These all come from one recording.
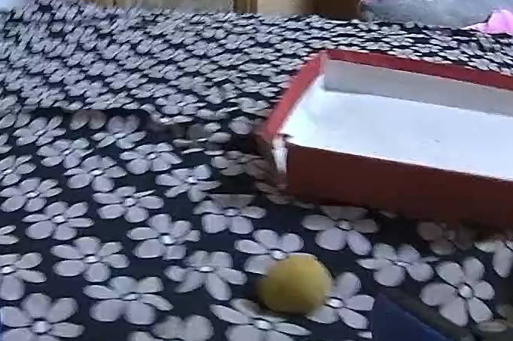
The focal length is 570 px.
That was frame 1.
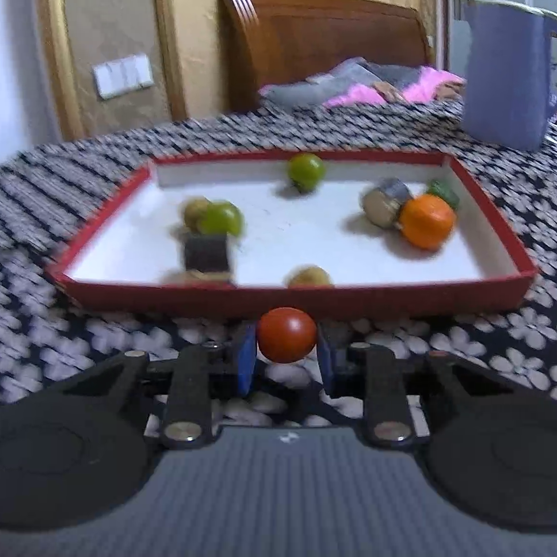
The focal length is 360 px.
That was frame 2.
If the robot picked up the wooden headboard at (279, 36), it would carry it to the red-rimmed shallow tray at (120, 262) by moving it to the left in the frame.
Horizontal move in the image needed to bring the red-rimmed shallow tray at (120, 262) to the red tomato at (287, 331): right.
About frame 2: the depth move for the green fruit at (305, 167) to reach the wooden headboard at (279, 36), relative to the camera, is farther
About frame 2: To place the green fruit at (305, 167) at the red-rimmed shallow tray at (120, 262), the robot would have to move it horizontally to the left in the image.
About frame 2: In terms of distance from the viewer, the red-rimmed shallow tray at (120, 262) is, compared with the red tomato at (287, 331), farther.
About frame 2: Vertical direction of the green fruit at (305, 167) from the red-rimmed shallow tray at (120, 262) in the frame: up
